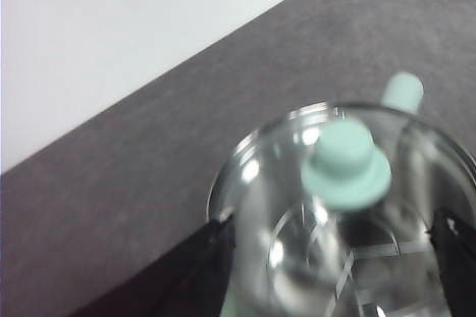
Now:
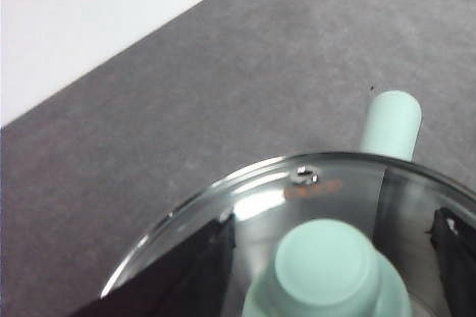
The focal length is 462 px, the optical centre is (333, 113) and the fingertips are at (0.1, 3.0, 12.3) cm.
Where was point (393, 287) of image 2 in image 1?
[381, 162]
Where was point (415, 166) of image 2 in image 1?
[412, 116]
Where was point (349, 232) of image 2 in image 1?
[359, 128]
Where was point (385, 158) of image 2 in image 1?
[391, 109]
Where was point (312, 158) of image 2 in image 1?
[343, 104]
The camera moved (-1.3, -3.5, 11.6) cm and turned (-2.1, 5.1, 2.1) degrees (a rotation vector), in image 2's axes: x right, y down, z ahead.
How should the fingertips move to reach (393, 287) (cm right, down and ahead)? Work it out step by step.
Same point in image 1: (381, 162)
Lens distortion: small
Without the rotation = (381, 162) rotated by (2.1, -5.1, -2.1) degrees = (341, 144)
Disparity in y = 144 - 287 = -143 px
Pixels from centre = 144 - 113 = 31 px
Depth = (focal length * move down - pixels from centre * move ahead) / disparity = (462 * (-3.5) - 31 * 11.6) / (-143) = (-1617 - 359.6) / (-143) = -1976.6 / (-143) = 13.8 cm
Right of the camera = (x - centre x) * depth / focal length = (393 - 333) * 13.8 / 462 = 1.8 cm
Down from the camera = (y - centre y) * depth / focal length = (287 - 113) * 13.8 / 462 = 5.2 cm
From the fingertips = (right, down, depth) - fingertips = (1.8, 5.2, 13.8) - (0.1, 3.0, 12.3) = (1.7, 2.2, 1.5) cm
Between the fingers? no
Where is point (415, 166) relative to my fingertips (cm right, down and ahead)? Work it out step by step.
Same point in image 1: (412, 116)
Lens distortion: small
Without the rotation = (412, 116) rotated by (2.1, -5.1, -2.1) degrees = (370, 97)
Disparity in y = 97 - 166 = -69 px
Pixels from centre = 97 - 113 = -16 px
Depth = (focal length * move down - pixels from centre * move ahead) / disparity = (462 * (-3.5) - (-16) * 11.6) / (-69) = (-1617 - (-185.6)) / (-69) = -1431.4 / (-69) = 20.7 cm
Right of the camera = (x - centre x) * depth / focal length = (415 - 333) * 20.7 / 462 = 3.7 cm
Down from the camera = (y - centre y) * depth / focal length = (166 - 113) * 20.7 / 462 = 2.4 cm
From the fingertips = (right, down, depth) - fingertips = (3.7, 2.4, 20.7) - (0.1, 3.0, 12.3) = (3.6, -0.6, 8.4) cm
Between the fingers? no
